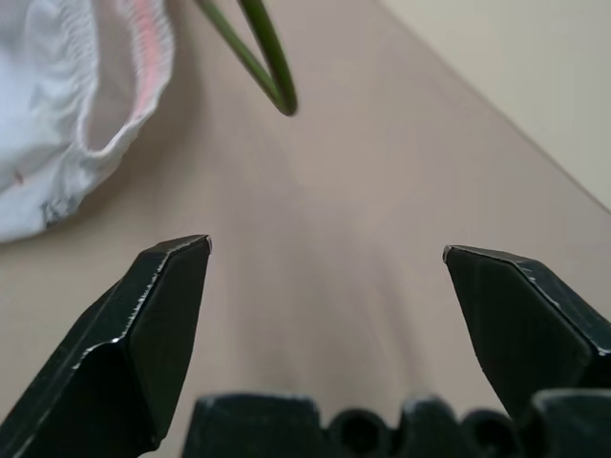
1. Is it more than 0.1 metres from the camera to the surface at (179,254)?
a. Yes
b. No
b
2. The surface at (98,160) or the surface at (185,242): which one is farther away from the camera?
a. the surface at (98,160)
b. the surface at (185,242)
a
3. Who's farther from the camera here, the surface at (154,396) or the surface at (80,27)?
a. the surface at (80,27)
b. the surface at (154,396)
a
